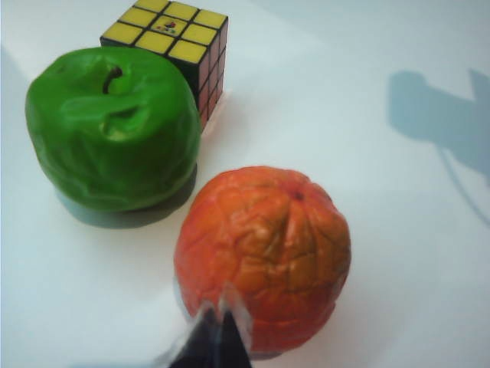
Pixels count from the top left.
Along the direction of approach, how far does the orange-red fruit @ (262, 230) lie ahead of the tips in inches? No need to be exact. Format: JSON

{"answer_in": 1}

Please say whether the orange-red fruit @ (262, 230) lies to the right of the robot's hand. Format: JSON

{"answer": true}

